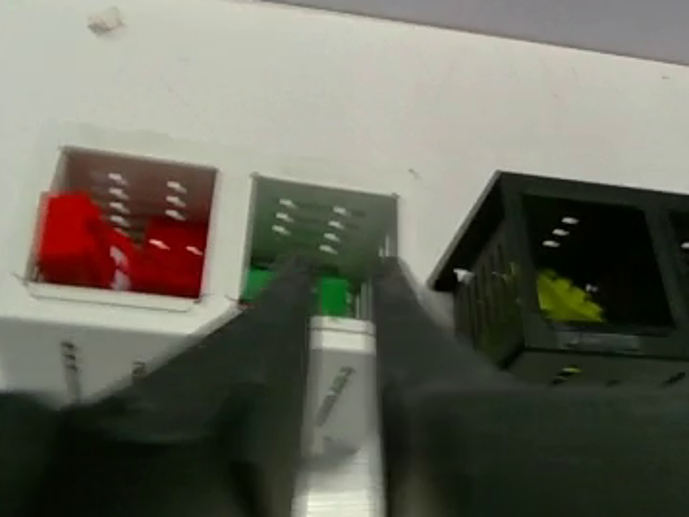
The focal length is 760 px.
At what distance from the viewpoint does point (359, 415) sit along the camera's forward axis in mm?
406

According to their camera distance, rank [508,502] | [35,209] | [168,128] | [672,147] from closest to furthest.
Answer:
1. [508,502]
2. [35,209]
3. [168,128]
4. [672,147]

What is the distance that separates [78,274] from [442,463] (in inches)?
12.51

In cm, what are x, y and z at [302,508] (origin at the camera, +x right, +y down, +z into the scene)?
(-2.3, 13.6, 43.0)

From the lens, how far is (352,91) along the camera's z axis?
23.61 inches

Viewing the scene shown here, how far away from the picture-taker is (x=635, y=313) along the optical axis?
0.43 m

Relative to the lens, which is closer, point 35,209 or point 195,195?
point 35,209

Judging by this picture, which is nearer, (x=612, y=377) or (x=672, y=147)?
(x=612, y=377)

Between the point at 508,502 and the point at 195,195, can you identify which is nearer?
the point at 508,502

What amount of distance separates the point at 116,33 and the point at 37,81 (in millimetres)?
75

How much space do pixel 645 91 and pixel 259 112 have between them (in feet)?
1.20

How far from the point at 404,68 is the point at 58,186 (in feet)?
1.14

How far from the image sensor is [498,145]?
60.4 cm

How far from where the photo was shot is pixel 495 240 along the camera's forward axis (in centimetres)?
43.8

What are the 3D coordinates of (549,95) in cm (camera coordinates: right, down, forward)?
(18.0, -14.3, 64.9)

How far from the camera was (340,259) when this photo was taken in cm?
44.0

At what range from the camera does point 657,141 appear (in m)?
0.65

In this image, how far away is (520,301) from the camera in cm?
37.9

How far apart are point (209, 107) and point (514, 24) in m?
0.29

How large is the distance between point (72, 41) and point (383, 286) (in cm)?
51.6

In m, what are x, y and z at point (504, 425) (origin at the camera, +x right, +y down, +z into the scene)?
(0.007, 0.007, 0.034)

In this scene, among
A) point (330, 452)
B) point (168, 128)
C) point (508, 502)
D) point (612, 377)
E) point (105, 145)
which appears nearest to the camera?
point (508, 502)

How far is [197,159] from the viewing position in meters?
0.38
